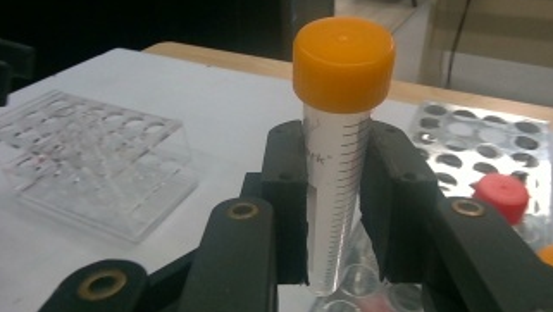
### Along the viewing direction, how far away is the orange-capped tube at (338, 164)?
Depth: 8.4cm.

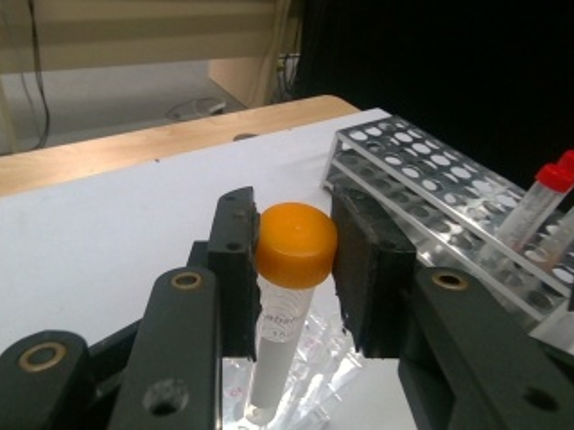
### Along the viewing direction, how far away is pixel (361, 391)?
Depth: 27.3cm.

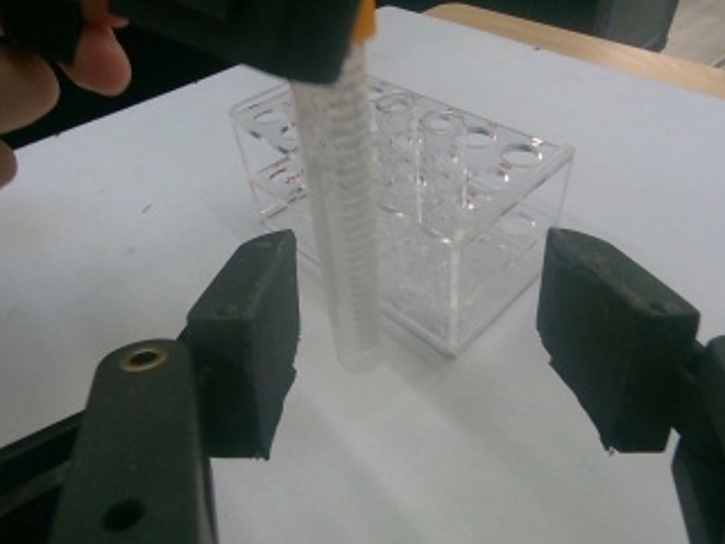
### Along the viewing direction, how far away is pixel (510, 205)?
Depth: 18.8cm.

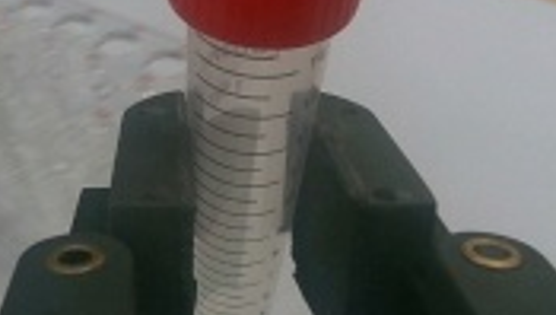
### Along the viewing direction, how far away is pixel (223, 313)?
Depth: 10.5cm.

